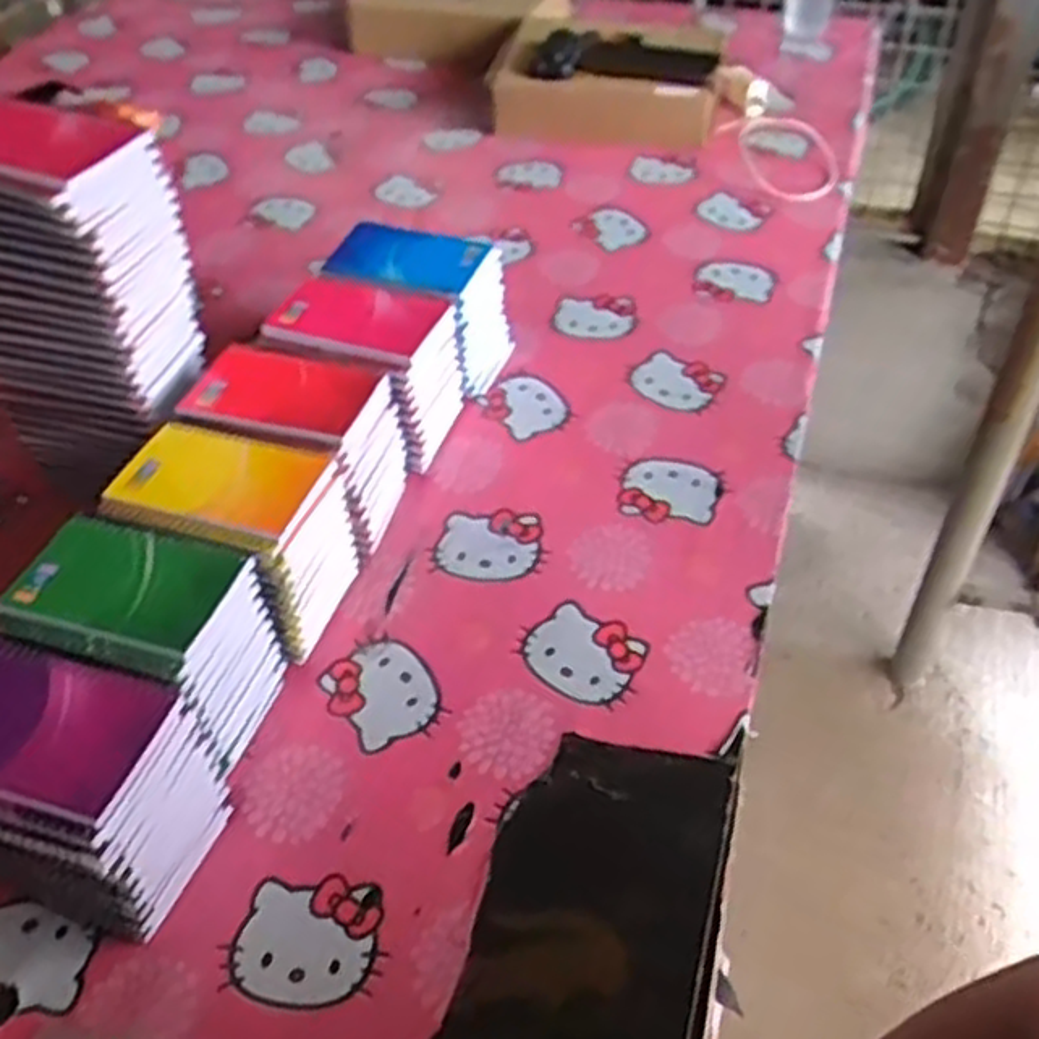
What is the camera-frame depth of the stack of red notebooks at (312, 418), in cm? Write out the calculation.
Edge pixels: (214, 359), (401, 497)
Real size parallel to the image plane ~ 18.0 cm
Apparent size = sqrt((401 - 214)**2 + (497 - 359)**2) = 232 px
Focal length ~ 1020 px
Distance = focal length * real size / apparent size = 1020 * 18.0 / 232 = 79.1 cm
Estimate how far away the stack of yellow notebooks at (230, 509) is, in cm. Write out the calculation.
Edge pixels: (146, 442), (345, 595)
Real size parallel to the image plane ~ 17.7 cm
Apparent size = sqrt((345 - 146)**2 + (595 - 442)**2) = 251 px
Distance = focal length * real size / apparent size = 1020 * 17.7 / 251 = 71.9 cm
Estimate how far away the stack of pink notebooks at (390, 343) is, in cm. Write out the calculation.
Edge pixels: (298, 286), (455, 422)
Real size parallel to the image plane ~ 17.3 cm
Apparent size = sqrt((455 - 298)**2 + (422 - 286)**2) = 208 px
Distance = focal length * real size / apparent size = 1020 * 17.3 / 208 = 84.8 cm
